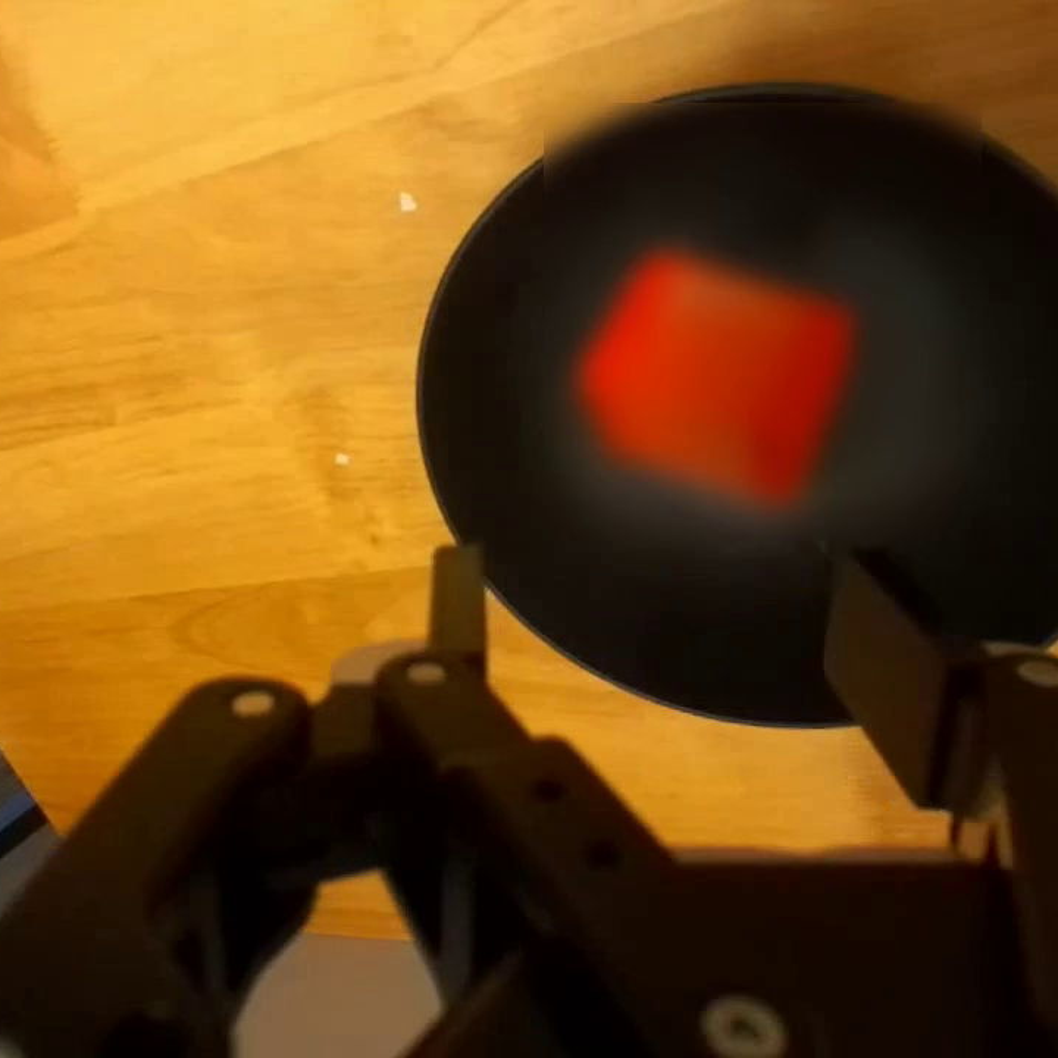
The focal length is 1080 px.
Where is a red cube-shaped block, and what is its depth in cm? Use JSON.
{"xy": [720, 381], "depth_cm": 29.9}
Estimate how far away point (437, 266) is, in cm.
33.9
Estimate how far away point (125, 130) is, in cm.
35.6
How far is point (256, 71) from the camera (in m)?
0.325
